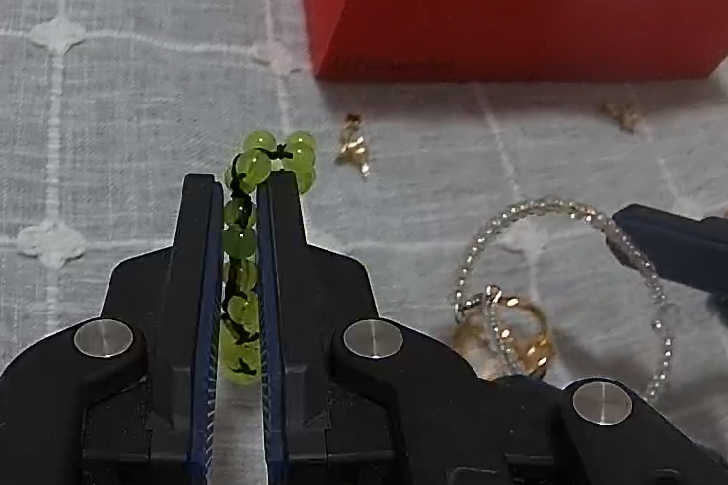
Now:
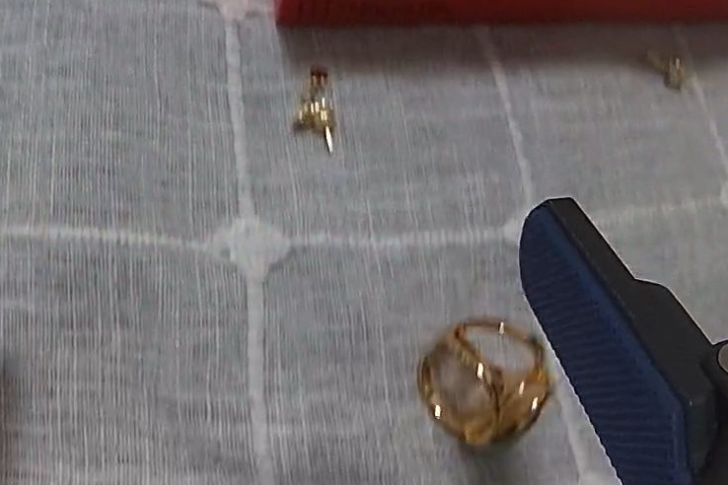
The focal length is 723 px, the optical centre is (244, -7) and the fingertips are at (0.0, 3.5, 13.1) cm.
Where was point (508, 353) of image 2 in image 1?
[521, 325]
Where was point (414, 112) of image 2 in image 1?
[429, 148]
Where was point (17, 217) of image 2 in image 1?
[121, 232]
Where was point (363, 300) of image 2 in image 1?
[404, 290]
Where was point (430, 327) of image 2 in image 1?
[457, 310]
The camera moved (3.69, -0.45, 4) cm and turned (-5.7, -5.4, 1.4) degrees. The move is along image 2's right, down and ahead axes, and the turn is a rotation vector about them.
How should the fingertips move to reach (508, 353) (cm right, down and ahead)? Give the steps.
Match in image 1: (521, 325)
Lens distortion: large, but it has little effect on this depth
With the camera's turn undone = (521, 325) rotated by (5.7, 5.4, -1.4) degrees = (597, 245)
Shift in y = 245 − 353 = -108 px
Pixels from centre = 245 − (-7) = 252 px
Depth = (focal length × move down − pixels from centre × move ahead) / shift = (723 × (-0.45) − 252 × 4) / (-108) = (-325.35 − 1008) / (-108) = -1333.35 / (-108) = 12.3 cm
Right of the camera ≈ 5.2 cm
Down from the camera ≈ 7.1 cm
From the fingertips = (right, down, depth) − fingertips = (5.2, 7.1, 12.3) − (0.0, 3.5, 13.1) = (5.2, 3.6, -0.8) cm
Between the fingers? no
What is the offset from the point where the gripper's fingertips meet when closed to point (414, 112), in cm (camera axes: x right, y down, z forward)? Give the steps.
Match in image 1: (429, 148)
Lens distortion: small
With the camera's turn undone = (429, 148) rotated by (5.7, 5.4, -1.4) degrees = (503, 72)
Shift in x = 503 − 414 = 89 px
Pixels from centre = 503 − 244 = 259 px
Depth = (focal length × move right − pixels from centre × move ahead) / shift = (723 × 3.69 − 259 × 4) / 89 = (2667.87 − 1036) / 89 = 1631.87 / 89 = 18.3 cm
Right of the camera = (x − centre x) × depth / focal length = (414 − 244) × 18.3 / 723 = 4.3 cm
Down from the camera = (y − centre y) × depth / focal length = (112 − (-7)) × 18.3 / 723 = 3.0 cm
From the fingertips = (right, down, depth) − fingertips = (4.3, 3.0, 18.3) − (0.0, 3.5, 13.1) = (4.3, -0.5, 5.2) cm
Between the fingers? no
